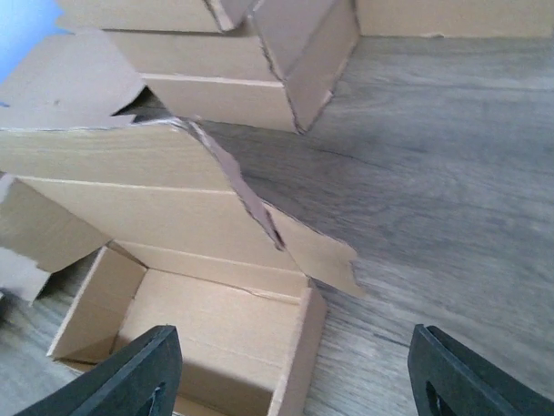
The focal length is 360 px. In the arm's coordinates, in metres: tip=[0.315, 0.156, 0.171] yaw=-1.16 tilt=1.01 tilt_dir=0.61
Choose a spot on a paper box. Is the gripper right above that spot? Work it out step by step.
Paper box: pixel (269, 75)
Going straight down, the gripper lands at: (369, 397)
Offset right in the image ≈ -0.047 m
Offset up in the image ≈ 0.235 m
Image right, in the arm's axes = (cos(yaw), sin(yaw)) = (cos(-1.16), sin(-1.16)) = (0.399, -0.917)
Image up, in the arm's axes = (-sin(yaw), cos(yaw)) = (0.917, 0.399)
Move = offset right × image right + offset up × image up = -0.047 × (0.399, -0.917) + 0.235 × (0.917, 0.399) = (0.197, 0.137) m
New position = tip + move = (0.315, 0.156) + (0.197, 0.137) = (0.512, 0.293) m
Length of the move = √(0.197² + 0.137²) = 0.240 m
Lined up (within 0.02 m)? 0.240 ≥ 0.02, so no
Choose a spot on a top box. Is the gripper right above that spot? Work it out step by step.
Top box: pixel (178, 15)
Going straight down, the gripper lands at: (369, 397)
Offset right in the image ≈ -0.092 m
Offset up in the image ≈ 0.235 m
Image right, in the arm's axes = (cos(yaw), sin(yaw)) = (cos(-1.16), sin(-1.16)) = (0.399, -0.917)
Image up, in the arm's axes = (-sin(yaw), cos(yaw)) = (0.917, 0.399)
Move = offset right × image right + offset up × image up = -0.092 × (0.399, -0.917) + 0.235 × (0.917, 0.399) = (0.179, 0.178) m
New position = tip + move = (0.315, 0.156) + (0.179, 0.178) = (0.494, 0.334) m
Length of the move = √(0.179² + 0.178²) = 0.252 m
Lined up (within 0.02 m)? 0.252 ≥ 0.02, so no
